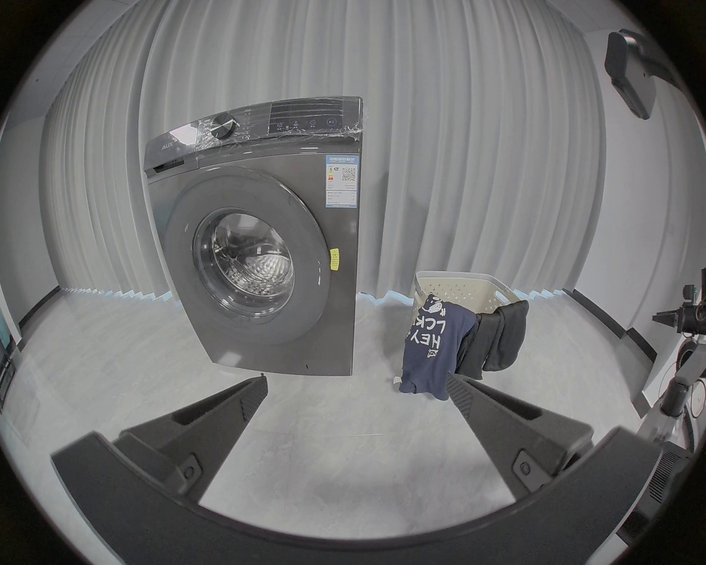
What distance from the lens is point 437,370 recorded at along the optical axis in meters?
0.531

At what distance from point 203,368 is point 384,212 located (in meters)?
1.116

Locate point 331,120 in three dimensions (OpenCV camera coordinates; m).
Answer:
(-0.043, -0.316, 0.305)

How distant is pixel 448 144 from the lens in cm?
78.9

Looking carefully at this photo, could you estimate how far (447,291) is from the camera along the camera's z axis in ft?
2.498

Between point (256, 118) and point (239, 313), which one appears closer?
point (256, 118)

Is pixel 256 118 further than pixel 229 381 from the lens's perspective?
No

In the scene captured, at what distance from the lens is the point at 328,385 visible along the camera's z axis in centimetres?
66.0

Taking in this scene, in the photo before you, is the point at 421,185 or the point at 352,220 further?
the point at 421,185

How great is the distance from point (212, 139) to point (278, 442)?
823mm

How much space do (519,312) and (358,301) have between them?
0.836 metres

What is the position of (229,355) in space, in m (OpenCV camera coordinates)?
(-0.473, 0.281, 0.629)

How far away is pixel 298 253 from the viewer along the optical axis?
40.8cm

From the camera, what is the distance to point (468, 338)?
52.4 cm

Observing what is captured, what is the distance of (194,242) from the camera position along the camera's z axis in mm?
422

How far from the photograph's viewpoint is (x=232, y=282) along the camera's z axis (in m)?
0.571

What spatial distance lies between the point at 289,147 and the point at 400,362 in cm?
81.8

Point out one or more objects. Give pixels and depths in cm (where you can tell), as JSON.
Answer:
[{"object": "plastic film", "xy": [295, 121]}, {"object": "washing machine", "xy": [295, 316], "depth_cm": 48.3}, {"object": "door glass", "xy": [245, 265]}]
